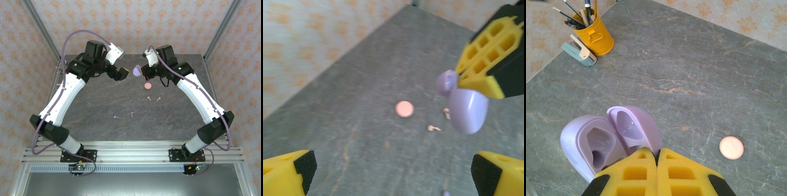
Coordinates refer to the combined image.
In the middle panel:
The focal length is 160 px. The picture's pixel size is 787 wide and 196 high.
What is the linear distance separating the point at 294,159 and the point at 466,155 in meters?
0.426

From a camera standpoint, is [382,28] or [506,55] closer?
[506,55]

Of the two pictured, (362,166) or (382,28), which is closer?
(362,166)

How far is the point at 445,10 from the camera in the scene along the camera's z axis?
0.714m

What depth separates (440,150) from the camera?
1.373ft

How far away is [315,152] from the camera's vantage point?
43.1 cm

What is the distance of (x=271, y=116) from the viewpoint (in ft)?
1.609

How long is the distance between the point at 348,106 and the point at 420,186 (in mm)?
297

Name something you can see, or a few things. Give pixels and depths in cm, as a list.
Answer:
- wrists (404,109): 46.0 cm
- case (466,109): 11.2 cm

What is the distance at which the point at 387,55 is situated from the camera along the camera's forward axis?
59.2 cm

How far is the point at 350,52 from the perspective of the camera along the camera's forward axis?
60.9cm

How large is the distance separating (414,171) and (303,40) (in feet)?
1.538

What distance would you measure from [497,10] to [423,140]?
1.165 ft

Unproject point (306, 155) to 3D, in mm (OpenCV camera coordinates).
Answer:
(-45, 30, 84)

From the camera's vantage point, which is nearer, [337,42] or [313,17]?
[313,17]

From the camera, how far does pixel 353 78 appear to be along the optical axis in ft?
1.795

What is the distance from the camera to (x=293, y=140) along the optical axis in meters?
0.450

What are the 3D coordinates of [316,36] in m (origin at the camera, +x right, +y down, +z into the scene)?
(-0.226, -0.186, 0.477)
